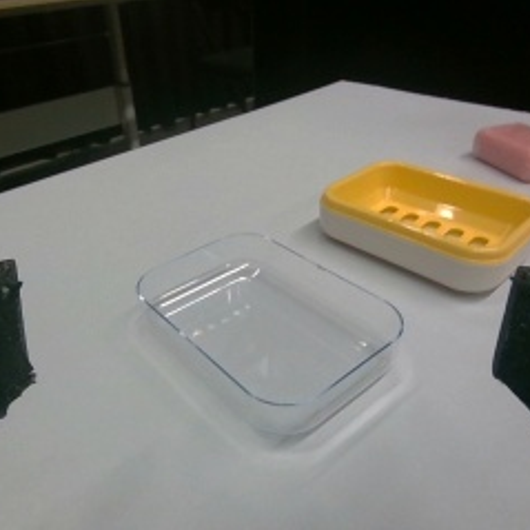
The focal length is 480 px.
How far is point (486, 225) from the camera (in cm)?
34.1
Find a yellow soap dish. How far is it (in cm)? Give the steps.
Position in the image: (451, 247)
Edges: (322, 197), (525, 252)
Apparent size = sqrt((525 - 322)**2 + (252 - 197)**2) = 210 px
Real size ~ 13.0 cm
Depth = focal length * real size / apparent size = 480 * 13.0 / 210 = 29.7 cm
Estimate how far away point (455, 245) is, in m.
0.280
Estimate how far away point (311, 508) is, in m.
0.192
